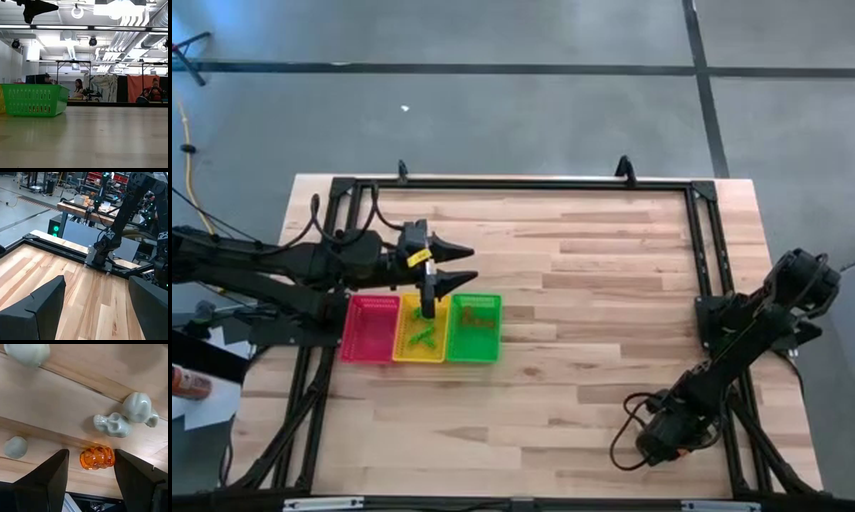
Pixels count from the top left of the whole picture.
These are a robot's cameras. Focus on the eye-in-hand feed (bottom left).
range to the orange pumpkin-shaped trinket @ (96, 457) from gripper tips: 13 mm
